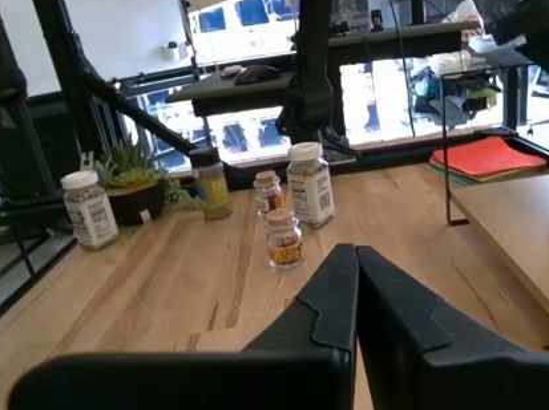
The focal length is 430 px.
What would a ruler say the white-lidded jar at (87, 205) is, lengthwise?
around 0.111 meters
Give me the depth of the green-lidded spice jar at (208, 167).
around 0.643 meters
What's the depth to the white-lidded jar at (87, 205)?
around 0.584 meters
